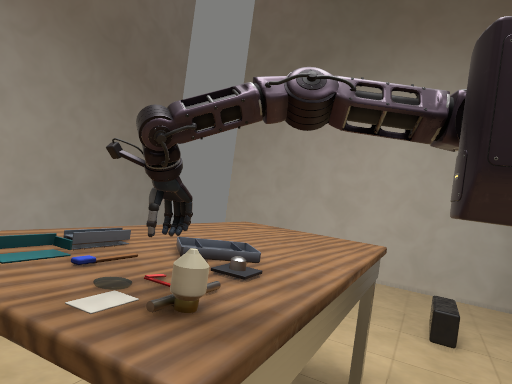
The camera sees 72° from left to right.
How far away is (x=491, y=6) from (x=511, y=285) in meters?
3.160

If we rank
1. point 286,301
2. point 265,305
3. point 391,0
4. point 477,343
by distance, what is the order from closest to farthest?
point 265,305 → point 286,301 → point 477,343 → point 391,0

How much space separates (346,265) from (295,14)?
4921 millimetres

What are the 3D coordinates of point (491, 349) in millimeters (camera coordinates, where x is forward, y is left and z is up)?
(2679, -1780, -1190)

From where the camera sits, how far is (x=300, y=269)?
38.33 inches

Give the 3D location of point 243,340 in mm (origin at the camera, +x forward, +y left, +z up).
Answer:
(466, 16, -195)

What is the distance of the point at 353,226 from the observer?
4.623 meters

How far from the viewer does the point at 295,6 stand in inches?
203.37

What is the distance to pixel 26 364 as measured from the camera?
1.655 meters

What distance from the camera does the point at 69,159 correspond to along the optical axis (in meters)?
4.503

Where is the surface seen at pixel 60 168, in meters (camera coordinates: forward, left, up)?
(4.410, 2.432, 0.292)

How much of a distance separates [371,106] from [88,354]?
518 mm

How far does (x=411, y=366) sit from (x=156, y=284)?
212.2cm

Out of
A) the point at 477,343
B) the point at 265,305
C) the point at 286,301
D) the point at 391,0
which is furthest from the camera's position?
the point at 391,0

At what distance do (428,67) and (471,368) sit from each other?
11.274 ft

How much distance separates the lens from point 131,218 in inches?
219.01

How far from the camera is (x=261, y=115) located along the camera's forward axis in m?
0.603

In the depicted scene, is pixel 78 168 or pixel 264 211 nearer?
pixel 78 168

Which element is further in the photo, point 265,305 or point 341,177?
point 341,177

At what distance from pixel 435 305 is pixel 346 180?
219.7 cm

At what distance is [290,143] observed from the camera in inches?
199.90

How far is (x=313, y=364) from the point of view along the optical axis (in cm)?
204.5

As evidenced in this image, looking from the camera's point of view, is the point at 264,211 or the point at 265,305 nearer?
the point at 265,305
